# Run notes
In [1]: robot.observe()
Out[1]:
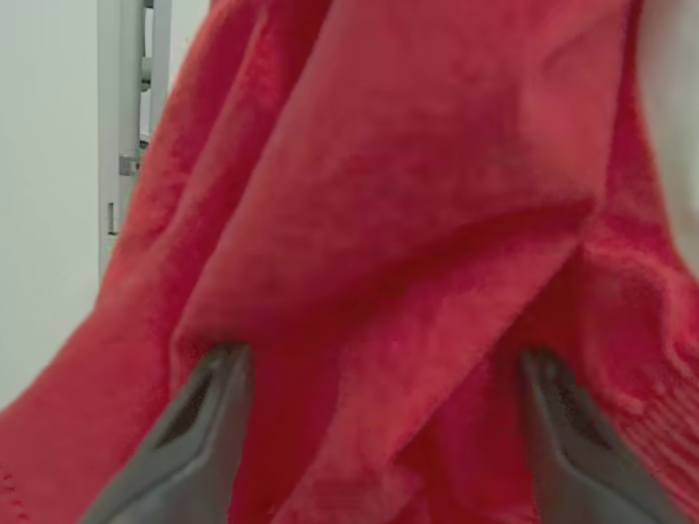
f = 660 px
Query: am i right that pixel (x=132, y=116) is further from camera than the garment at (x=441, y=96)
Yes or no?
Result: yes
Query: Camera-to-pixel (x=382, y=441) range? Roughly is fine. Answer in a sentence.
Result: In this image, the depth of pixel (x=382, y=441) is roughly 10 cm.
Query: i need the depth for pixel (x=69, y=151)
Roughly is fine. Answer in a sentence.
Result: Pixel (x=69, y=151) sits 64 cm from the camera.
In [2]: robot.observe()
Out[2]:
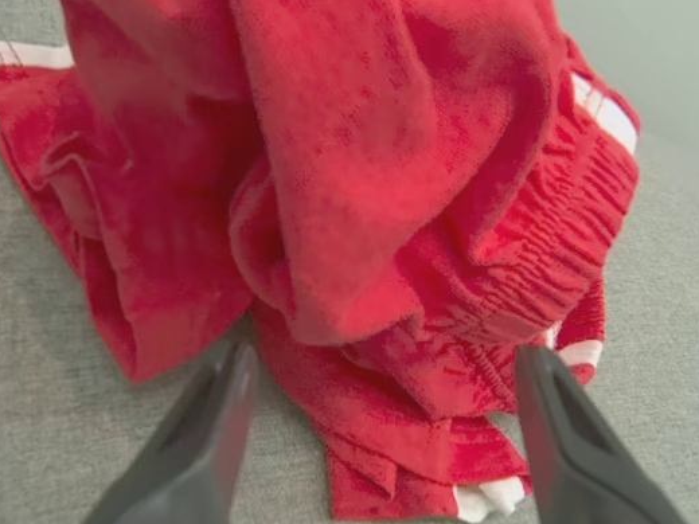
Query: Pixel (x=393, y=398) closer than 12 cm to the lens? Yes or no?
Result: no
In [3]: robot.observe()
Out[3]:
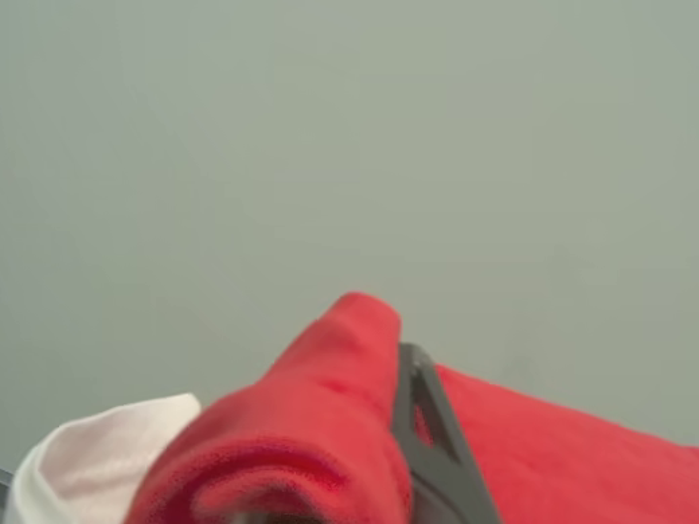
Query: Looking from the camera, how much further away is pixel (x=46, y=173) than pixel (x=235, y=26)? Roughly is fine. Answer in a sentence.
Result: The depth of pixel (x=46, y=173) exceeds that of pixel (x=235, y=26) by 9 cm.
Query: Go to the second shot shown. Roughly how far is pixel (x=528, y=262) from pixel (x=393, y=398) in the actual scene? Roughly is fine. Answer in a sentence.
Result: The direct distance between pixel (x=528, y=262) and pixel (x=393, y=398) works out to 5 cm.
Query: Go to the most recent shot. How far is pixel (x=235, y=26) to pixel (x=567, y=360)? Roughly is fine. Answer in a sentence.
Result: The 3D distance between pixel (x=235, y=26) and pixel (x=567, y=360) comes to 40 cm.
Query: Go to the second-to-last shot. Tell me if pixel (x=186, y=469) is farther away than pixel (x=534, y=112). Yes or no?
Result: no
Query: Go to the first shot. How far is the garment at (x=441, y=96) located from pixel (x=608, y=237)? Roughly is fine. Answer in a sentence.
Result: A straight line from the garment at (x=441, y=96) to pixel (x=608, y=237) would be 3 cm long.
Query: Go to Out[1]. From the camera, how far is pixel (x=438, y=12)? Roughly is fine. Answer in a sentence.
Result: Pixel (x=438, y=12) is at a depth of 8 cm.
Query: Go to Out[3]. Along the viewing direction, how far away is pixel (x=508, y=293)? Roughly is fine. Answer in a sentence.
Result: The camera's distance to pixel (x=508, y=293) comes out to 57 cm.
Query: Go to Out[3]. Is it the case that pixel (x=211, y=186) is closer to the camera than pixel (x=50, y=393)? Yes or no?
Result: yes
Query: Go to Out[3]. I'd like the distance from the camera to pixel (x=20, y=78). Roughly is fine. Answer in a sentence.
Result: Pixel (x=20, y=78) is at a depth of 64 cm.
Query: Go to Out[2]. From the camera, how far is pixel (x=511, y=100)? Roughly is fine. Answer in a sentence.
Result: The range from the camera to pixel (x=511, y=100) is 11 cm.
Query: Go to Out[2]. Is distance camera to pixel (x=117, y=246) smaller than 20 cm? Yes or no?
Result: yes
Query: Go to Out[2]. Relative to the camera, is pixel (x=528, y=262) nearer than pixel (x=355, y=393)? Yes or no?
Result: yes
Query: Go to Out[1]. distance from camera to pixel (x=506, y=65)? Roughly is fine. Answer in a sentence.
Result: Measured from the camera, pixel (x=506, y=65) is 8 cm away.
